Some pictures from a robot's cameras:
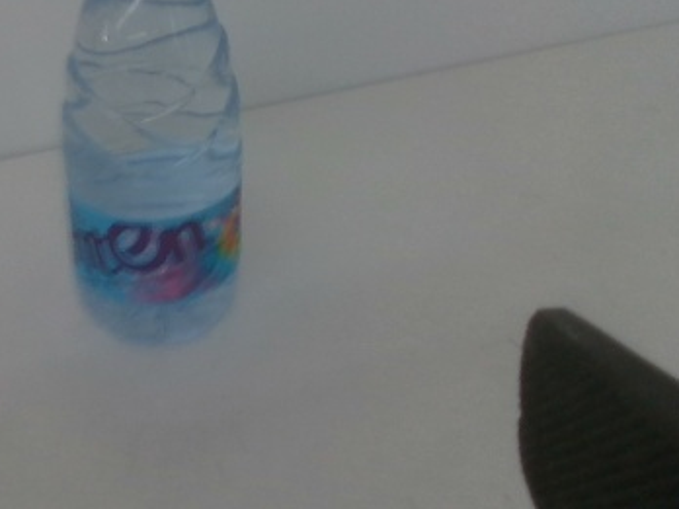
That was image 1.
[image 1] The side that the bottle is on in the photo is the left.
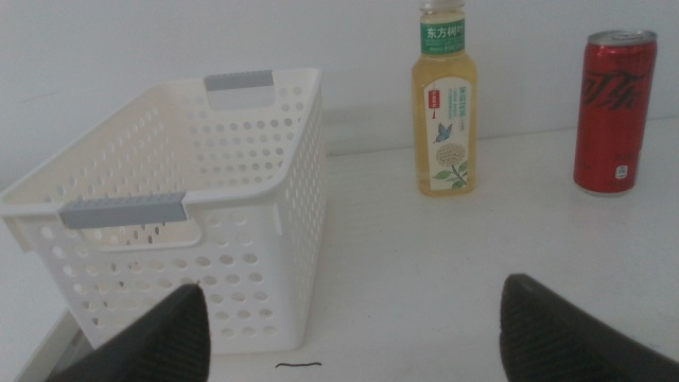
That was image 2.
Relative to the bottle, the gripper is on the left.
